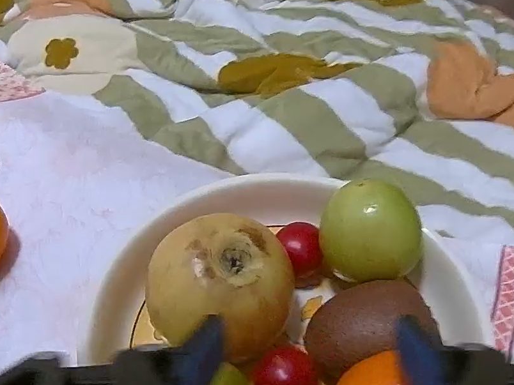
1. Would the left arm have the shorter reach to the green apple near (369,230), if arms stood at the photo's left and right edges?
no
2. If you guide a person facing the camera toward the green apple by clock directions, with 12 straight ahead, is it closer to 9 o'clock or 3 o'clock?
9 o'clock
